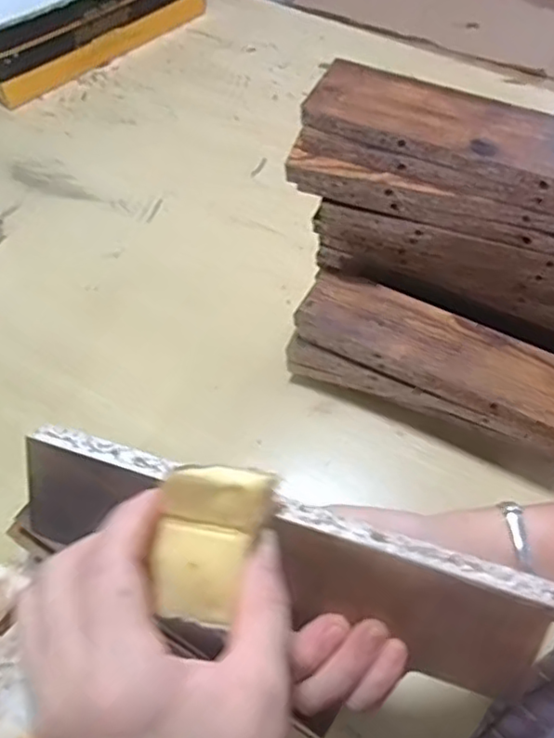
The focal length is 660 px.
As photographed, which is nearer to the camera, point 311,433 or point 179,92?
point 311,433

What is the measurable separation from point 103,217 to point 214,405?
0.897 feet

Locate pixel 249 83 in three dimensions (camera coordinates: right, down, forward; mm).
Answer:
(-33, -365, 849)

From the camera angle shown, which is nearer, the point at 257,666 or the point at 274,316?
the point at 257,666

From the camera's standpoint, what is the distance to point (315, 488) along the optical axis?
0.542 meters

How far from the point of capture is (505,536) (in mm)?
310

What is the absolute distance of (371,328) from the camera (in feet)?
1.689

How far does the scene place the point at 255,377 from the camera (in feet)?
1.998

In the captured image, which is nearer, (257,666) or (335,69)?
(257,666)

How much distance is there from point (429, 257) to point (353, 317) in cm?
7.5

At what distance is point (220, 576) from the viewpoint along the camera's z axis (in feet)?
0.830

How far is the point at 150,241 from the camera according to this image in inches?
28.06

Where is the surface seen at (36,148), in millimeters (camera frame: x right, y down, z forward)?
(-276, -254, 786)

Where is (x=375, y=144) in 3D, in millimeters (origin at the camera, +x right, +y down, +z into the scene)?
(67, -153, 446)

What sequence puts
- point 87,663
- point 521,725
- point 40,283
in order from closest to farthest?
point 87,663
point 521,725
point 40,283

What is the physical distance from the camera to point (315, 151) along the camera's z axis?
0.466 meters

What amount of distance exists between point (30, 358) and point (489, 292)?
0.412 metres

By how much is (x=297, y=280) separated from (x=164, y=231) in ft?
0.541

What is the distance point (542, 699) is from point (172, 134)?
27.30 inches

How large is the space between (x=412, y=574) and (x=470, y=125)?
0.996 feet

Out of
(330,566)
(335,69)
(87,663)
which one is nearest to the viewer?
(87,663)

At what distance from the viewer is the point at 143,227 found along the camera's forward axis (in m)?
0.723

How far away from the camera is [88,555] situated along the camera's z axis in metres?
0.239
